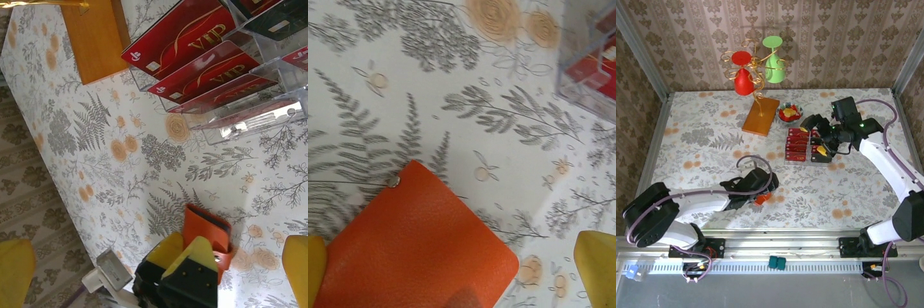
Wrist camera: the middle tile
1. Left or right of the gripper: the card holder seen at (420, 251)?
left
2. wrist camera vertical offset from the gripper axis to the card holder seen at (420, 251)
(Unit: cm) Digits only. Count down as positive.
1.0
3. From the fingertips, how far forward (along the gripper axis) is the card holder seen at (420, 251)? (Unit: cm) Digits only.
0.7
